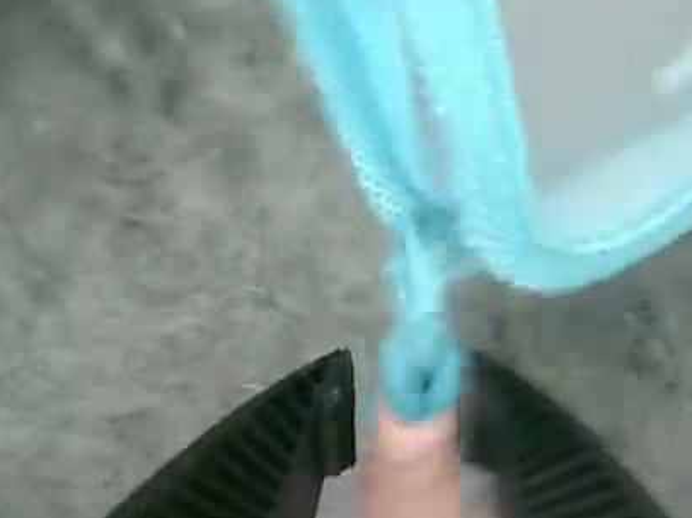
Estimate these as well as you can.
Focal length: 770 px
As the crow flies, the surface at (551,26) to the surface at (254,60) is 2.7 inches.
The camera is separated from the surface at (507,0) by 6.7 inches.
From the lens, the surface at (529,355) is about 7.5 inches away.
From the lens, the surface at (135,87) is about 6.9 inches away.
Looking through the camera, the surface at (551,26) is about 6.8 inches away.
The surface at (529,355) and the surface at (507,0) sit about 3.4 inches from each other.
